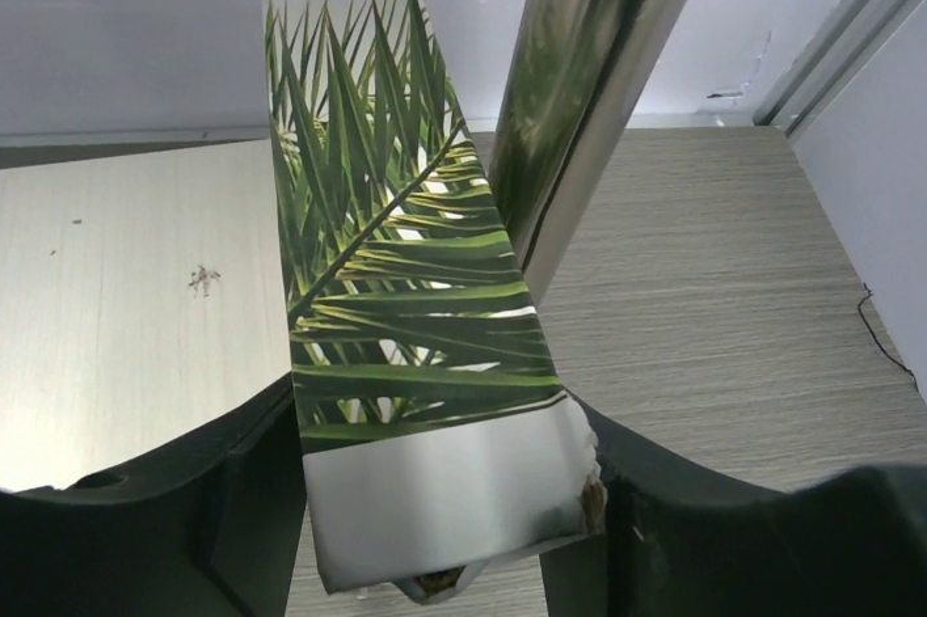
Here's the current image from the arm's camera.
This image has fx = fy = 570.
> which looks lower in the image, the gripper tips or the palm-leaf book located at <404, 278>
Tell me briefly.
The gripper tips are lower in the image.
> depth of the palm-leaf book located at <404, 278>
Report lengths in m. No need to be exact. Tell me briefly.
Somewhere near 0.09 metres.
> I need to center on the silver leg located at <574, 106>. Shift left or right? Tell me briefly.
Right, that's it.
